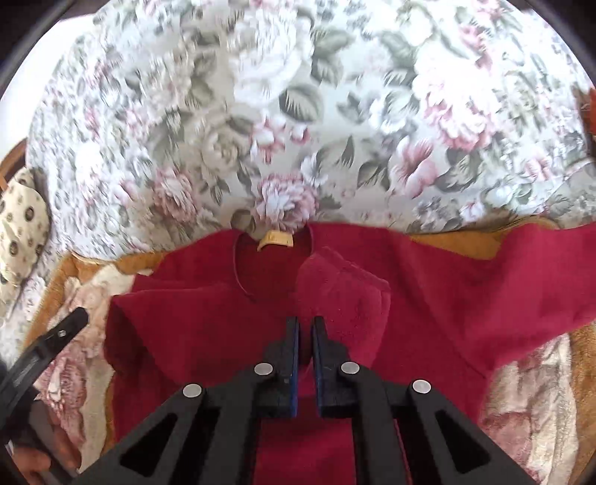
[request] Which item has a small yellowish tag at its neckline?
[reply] The red garment
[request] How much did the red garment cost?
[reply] The photo doesn't show what it cost, so I can't tell.
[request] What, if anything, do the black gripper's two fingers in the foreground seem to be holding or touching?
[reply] The gripper's fingers seem to be touching or pinching part of the red garment.
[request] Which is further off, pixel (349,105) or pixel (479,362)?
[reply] Pixel (349,105) is further.
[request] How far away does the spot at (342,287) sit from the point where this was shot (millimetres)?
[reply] Maybe 140mm.
